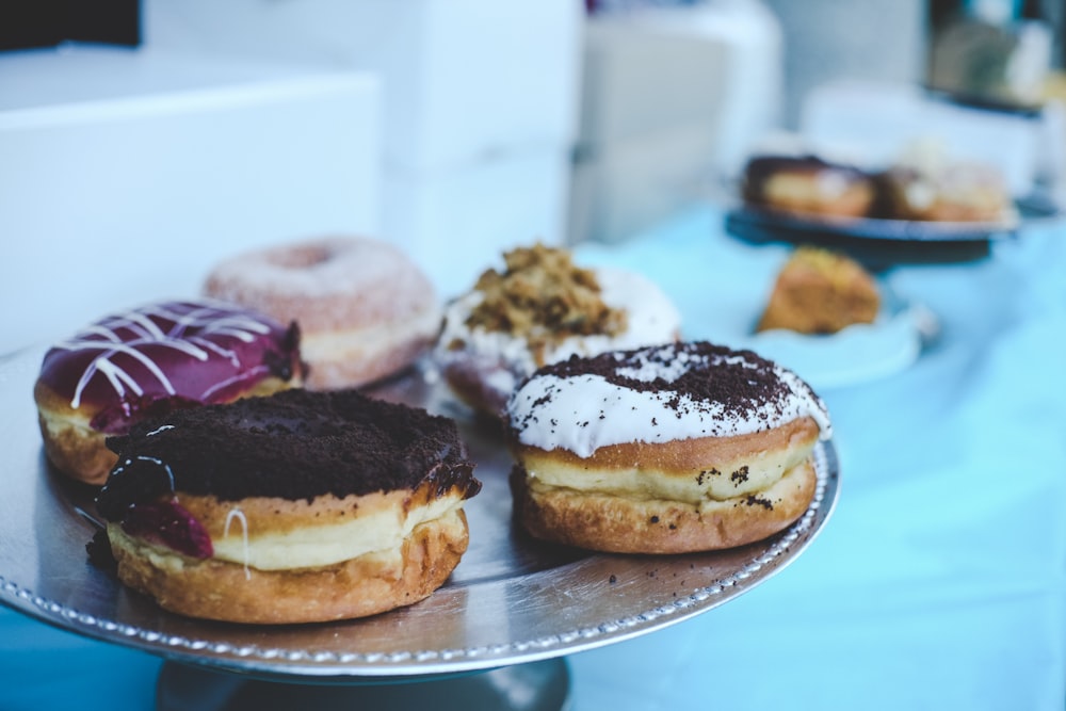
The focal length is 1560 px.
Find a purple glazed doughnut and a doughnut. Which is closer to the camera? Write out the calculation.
Purple glazed doughnut: pixel (155, 374), depth ≈ 49.3 cm
Doughnut: pixel (288, 508), depth ≈ 41.0 cm
Compare the depths: 41.0 < 49.3
Answer: doughnut
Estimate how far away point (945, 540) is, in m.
0.577
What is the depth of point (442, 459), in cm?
43.9
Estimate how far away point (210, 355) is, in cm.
50.9
